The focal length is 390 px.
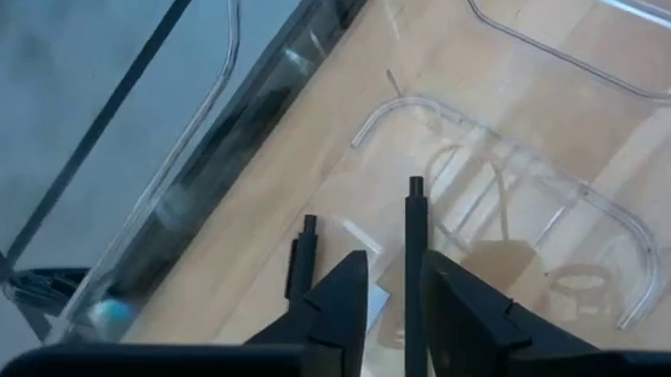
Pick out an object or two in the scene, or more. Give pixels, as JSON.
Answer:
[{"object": "thin black pen", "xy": [415, 273]}]

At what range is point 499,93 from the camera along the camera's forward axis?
18.4 cm

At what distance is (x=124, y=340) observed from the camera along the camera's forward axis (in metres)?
0.235

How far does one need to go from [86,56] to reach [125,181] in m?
0.603

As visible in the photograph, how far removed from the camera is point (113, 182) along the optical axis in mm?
1483

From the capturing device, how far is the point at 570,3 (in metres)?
0.180

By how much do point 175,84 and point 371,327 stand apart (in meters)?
1.471

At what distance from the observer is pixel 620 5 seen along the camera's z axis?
0.562 ft

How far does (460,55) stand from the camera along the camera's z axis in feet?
0.639

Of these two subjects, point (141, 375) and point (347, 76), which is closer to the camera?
point (141, 375)

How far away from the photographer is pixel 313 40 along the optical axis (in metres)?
0.219

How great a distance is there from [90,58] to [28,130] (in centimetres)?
41.3

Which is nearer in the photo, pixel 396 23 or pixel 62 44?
pixel 396 23

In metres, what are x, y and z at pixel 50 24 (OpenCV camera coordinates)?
(-1.222, -0.702, 1.782)

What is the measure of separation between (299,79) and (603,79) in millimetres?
150

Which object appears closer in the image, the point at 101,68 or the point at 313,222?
the point at 313,222

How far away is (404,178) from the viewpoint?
19.3cm

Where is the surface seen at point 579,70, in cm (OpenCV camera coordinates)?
(11.0, -5.3, 17.2)
